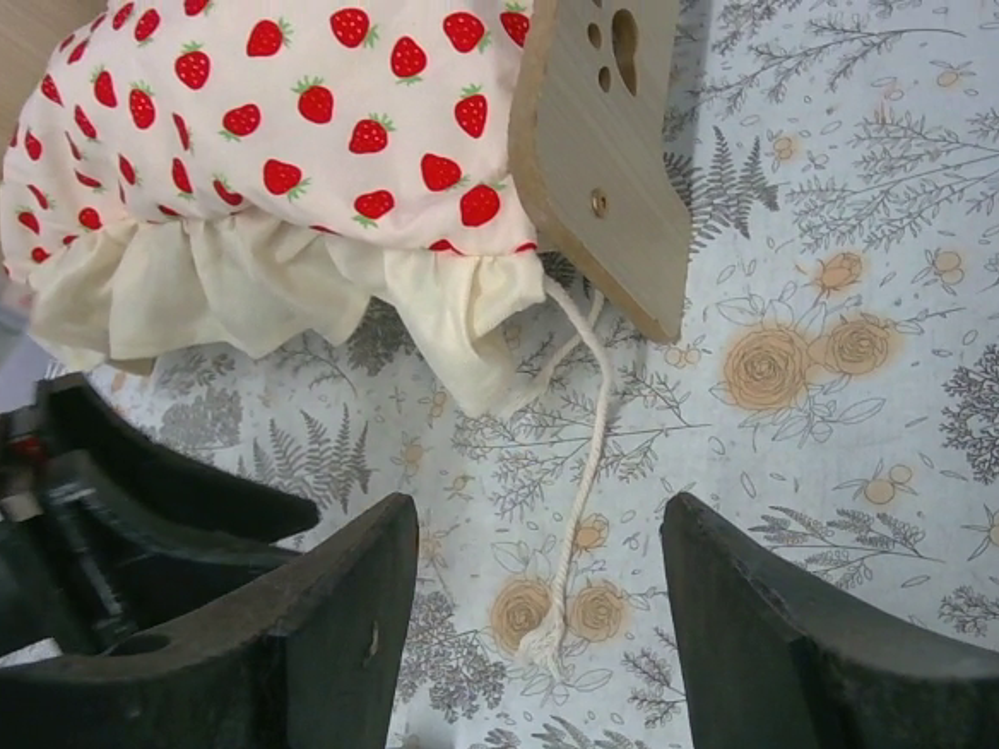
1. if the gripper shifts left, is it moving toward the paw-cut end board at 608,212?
no
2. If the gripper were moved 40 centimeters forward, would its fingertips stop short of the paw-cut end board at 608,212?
no
